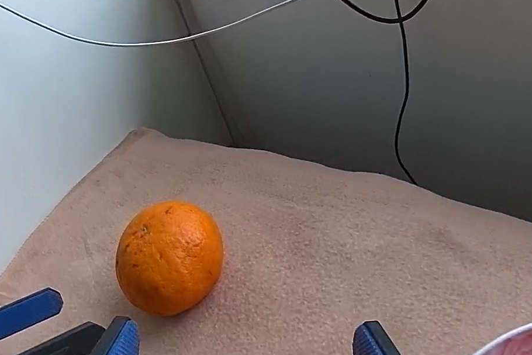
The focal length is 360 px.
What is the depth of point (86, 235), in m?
0.31
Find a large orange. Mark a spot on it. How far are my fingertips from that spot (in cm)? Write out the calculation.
Where the fingertips would meet: at (246, 330), depth ≈ 12.9 cm
Large orange: at (168, 264), depth ≈ 19.8 cm
Forward = object depth - fingertip depth = 19.8 - 12.9 = 6.9 cm
Right of the fingertips ≈ -4.3 cm
Down from the fingertips ≈ -1.8 cm
Straight-line distance = √(forward² + right² + down²) = √(6.9² + (-4.3)² + (-1.8)²) = 8.3 cm
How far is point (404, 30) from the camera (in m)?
0.26
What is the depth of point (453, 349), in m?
0.16
